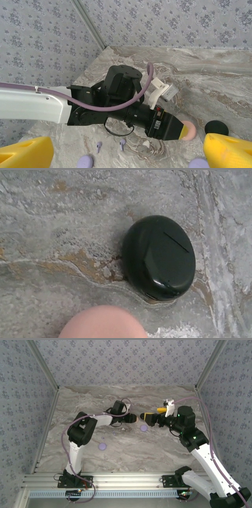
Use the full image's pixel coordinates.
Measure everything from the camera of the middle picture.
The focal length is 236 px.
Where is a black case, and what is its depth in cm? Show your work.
Pixel: (159, 258)
Opposite edges: (149, 216), (167, 300)
Apparent size = √((167 - 149)² + (300 - 216)²) = 86 px
Real size ≈ 4.7 cm
Depth = focal length · real size / apparent size = 236 · 4.7 / 86 = 12.9 cm
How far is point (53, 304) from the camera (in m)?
0.106
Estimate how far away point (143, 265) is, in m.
0.119
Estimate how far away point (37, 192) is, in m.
0.112
